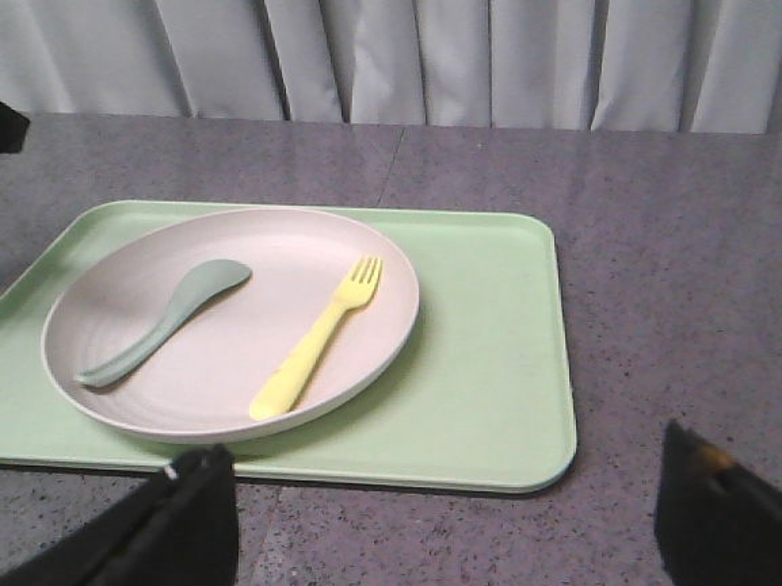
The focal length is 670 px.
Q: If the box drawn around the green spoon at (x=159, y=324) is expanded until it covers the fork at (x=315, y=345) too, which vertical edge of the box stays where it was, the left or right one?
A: left
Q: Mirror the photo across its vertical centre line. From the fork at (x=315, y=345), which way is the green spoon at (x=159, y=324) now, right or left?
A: right
